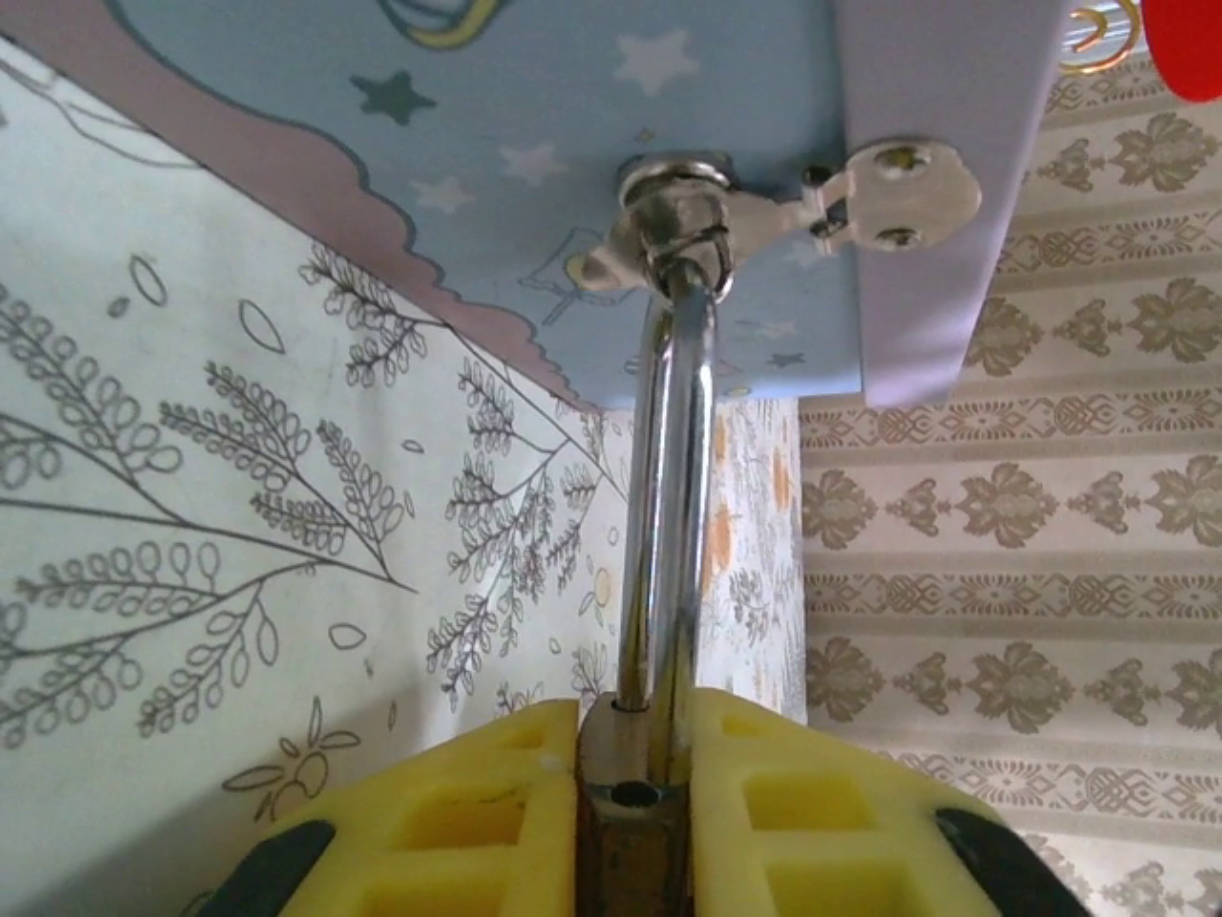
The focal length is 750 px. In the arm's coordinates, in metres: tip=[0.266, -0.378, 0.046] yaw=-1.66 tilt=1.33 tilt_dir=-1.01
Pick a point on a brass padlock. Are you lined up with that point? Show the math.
Brass padlock: pixel (615, 841)
Going straight down, the gripper lands at: (424, 722)
Error right in the picture ~ -0.024 m, ignoring height (the point only appears right of the landing spot because of the viewpoint)
Error up in the picture ~ -0.006 m
Picture right, in the arm's axes = (cos(yaw), sin(yaw)) = (cos(-1.66), sin(-1.66)) = (-0.089, -0.996)
Picture up, in the arm's axes = (-sin(yaw), cos(yaw)) = (0.996, -0.089)
Move = error right * picture right + error up * picture up = -0.024 * (-0.089, -0.996) + (-0.006) * (0.996, -0.089) = (-0.004, 0.024) m
Target = tip + move = (0.266, -0.378) + (-0.004, 0.024) = (0.262, -0.354) m
Distance to move = sqrt((-0.004)**2 + 0.024**2) = 0.024 m
Lined up (within 0.02 m)? 0.024 >= 0.02, so no
